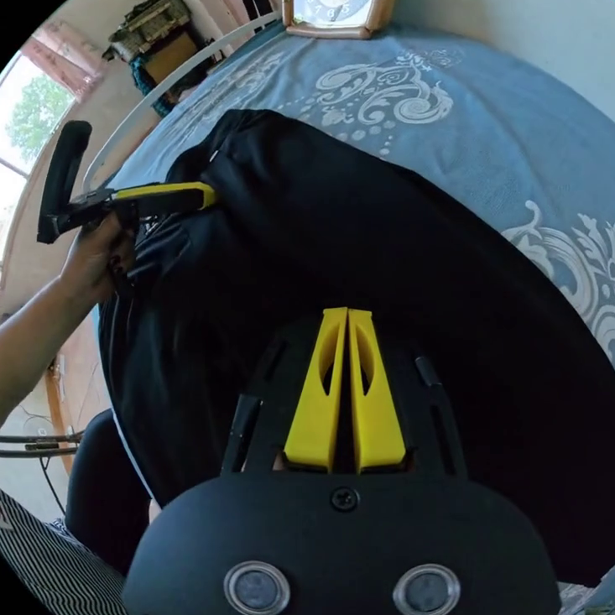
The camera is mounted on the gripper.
Query: How far is point (482, 301) from where the picture was taken?
Result: 14.1 centimetres
Query: Has point (351, 216) got more than 10 centimetres of space between it and the camera? (Y/N)
Result: Y
Query: which of point (197, 138) and point (210, 229) does the camera see from farther away
Result: point (197, 138)
Query: Not the pixel distance, the real one: how far is point (389, 119) from point (210, 229)?
Result: 22.6 centimetres
Query: What is the Euclidean distance between point (482, 301) and point (375, 153)?
Result: 16.8 centimetres
Query: Give me the depth of point (375, 153).
Result: 19.6 centimetres
Query: Depth estimate for point (389, 119), please.
Result: 19.9 centimetres
Query: Could you estimate how far point (341, 148) is from the camera?
Result: 21.2 centimetres
